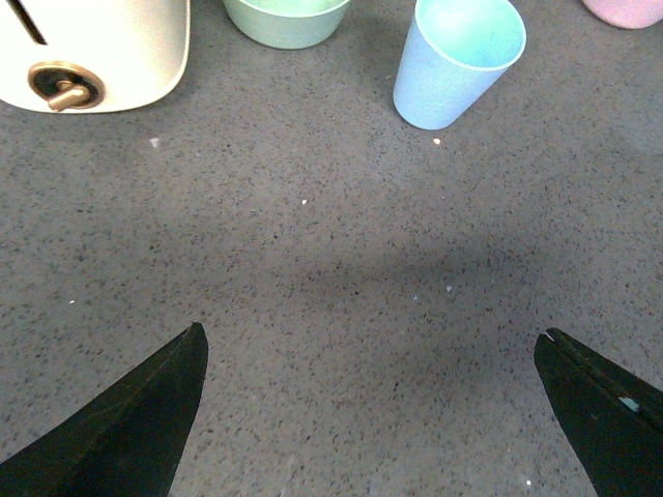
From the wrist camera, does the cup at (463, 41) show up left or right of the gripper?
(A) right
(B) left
A
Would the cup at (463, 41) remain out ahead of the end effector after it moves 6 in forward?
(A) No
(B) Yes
B
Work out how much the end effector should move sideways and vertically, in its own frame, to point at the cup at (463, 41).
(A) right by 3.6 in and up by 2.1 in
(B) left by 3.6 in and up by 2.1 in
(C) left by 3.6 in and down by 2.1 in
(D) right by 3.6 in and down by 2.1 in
A
